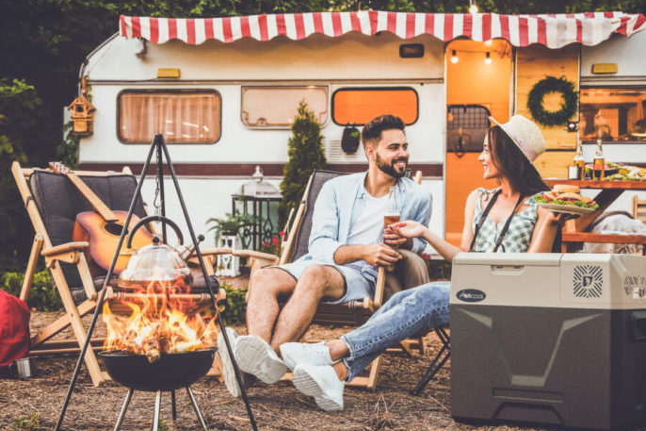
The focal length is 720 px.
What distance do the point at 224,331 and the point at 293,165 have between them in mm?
4579

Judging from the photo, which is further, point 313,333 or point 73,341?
point 313,333

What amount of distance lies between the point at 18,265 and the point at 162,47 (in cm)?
292

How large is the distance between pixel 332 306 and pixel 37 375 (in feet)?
5.00

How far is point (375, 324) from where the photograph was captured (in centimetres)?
290

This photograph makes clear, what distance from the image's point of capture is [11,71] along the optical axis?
344 inches

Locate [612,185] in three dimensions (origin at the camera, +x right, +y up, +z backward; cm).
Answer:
(175, 18, -439)

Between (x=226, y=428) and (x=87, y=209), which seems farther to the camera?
(x=87, y=209)

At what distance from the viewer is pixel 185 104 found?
730 centimetres

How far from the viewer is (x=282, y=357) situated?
295cm

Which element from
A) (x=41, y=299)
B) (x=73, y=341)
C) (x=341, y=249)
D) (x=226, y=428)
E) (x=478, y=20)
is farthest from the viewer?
(x=478, y=20)

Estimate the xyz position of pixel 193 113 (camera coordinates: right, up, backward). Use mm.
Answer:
(-1304, 1024, -7291)

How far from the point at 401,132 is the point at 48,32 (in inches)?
261

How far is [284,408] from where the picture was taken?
9.71 ft

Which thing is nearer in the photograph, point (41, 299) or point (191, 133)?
point (41, 299)

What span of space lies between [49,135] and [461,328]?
7124 mm

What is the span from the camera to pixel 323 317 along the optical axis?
133 inches

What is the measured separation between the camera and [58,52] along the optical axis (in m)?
9.02

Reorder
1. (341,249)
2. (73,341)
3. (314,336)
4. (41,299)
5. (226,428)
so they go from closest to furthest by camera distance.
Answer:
(226,428), (341,249), (73,341), (314,336), (41,299)

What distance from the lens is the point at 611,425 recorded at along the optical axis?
7.93 ft

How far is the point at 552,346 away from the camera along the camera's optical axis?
2.45 meters

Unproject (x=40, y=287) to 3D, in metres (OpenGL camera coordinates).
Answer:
(-2.25, -0.57, -5.78)

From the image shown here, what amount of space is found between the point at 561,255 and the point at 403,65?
485 cm
